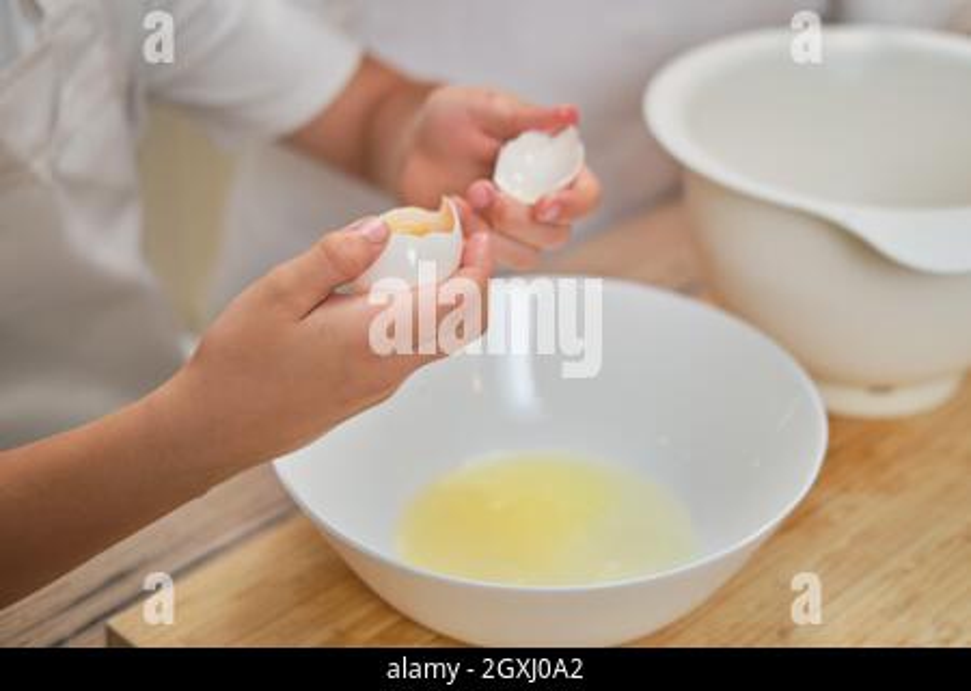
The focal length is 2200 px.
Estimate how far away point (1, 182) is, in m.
0.912
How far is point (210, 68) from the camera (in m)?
1.022
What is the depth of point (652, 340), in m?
0.923
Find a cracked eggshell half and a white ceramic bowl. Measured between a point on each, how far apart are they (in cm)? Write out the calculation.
Cracked eggshell half: at (417, 247), depth ≈ 76.1 cm
White ceramic bowl: at (618, 415), depth ≈ 91.6 cm
Offset across the image ≈ 10.1 cm
Depth offset = 91.6 − 76.1 = 15.5 cm
Distance = √(offset across the image² + depth offset²) = √(10.1² + 15.5²) = 18.5 cm
